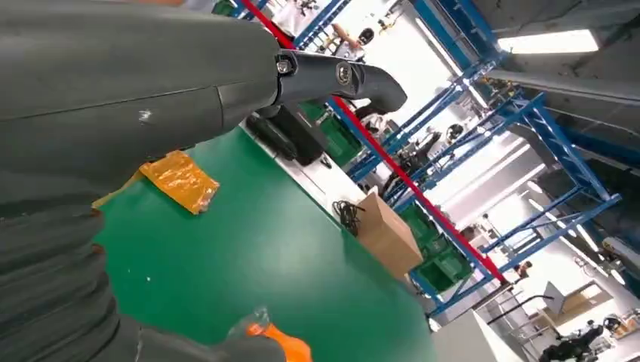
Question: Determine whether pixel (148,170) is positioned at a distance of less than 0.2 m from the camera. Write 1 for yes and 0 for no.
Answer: 0

